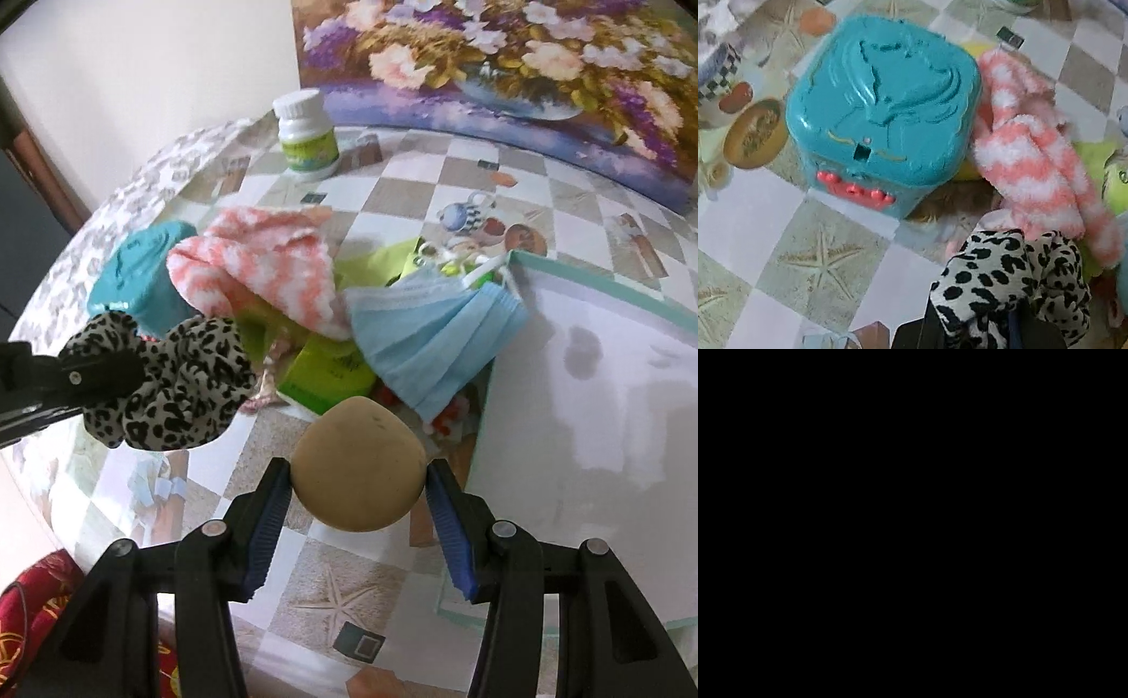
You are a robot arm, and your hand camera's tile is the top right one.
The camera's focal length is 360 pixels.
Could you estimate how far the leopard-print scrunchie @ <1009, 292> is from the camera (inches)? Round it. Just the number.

4

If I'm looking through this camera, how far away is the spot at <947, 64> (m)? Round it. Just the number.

0.16

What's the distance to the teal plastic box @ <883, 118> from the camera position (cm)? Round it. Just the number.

15

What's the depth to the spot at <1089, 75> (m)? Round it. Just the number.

0.32

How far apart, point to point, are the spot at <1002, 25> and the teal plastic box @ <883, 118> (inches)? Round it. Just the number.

9

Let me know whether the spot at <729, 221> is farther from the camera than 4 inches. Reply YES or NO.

YES

